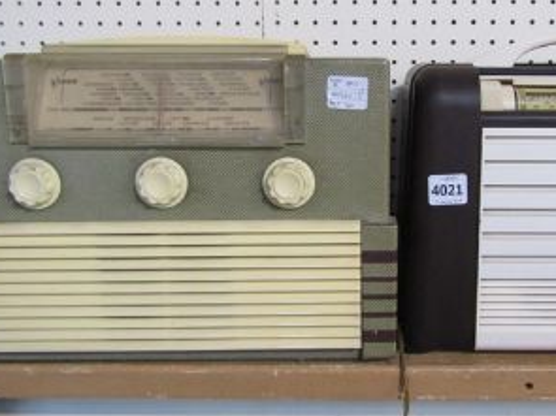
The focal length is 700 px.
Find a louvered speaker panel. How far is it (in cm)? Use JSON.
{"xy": [166, 285], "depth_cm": 61.3}
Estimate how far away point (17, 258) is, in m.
0.607
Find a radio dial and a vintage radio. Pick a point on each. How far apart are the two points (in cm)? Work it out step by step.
Radio dial: at (289, 183), depth ≈ 58.7 cm
Vintage radio: at (164, 202), depth ≈ 58.9 cm
Difference across the image ≈ 10.6 cm
Depth difference = 58.9 - 58.7 = 0.2 cm
Straight-line distance = sqrt(difference across the image^2 + depth difference^2) = sqrt(10.6^2 + 0.2^2) = 10.6 cm
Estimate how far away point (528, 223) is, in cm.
61.6
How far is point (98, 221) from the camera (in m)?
0.604
